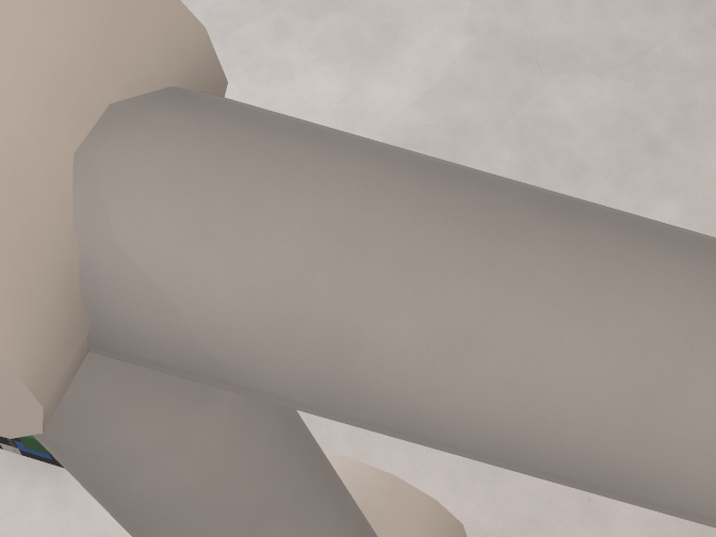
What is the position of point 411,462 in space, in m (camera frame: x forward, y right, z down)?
(0.745, 0.030, 0.107)

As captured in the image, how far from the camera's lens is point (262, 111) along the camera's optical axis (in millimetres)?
347

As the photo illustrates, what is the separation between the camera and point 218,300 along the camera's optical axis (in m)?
0.323

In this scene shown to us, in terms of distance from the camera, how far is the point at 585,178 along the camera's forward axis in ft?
2.748

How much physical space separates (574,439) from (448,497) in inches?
16.26

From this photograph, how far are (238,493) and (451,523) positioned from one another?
0.551 ft

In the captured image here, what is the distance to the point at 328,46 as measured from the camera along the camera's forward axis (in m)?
0.883

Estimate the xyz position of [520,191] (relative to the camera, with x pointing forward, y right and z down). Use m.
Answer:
(0.344, 0.041, -0.020)

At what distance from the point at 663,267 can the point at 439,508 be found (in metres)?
0.269

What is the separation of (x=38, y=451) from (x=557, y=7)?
0.447 meters

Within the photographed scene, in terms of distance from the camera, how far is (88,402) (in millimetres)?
378

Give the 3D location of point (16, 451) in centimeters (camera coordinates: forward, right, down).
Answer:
(73.7, -18.9, 10.1)

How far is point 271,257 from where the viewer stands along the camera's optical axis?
12.61 inches

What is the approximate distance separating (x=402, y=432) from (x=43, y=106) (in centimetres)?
12.1

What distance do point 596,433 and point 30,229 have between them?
0.144 meters

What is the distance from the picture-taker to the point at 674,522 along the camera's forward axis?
0.732m

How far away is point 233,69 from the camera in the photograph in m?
0.873

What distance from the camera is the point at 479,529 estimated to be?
2.389 ft
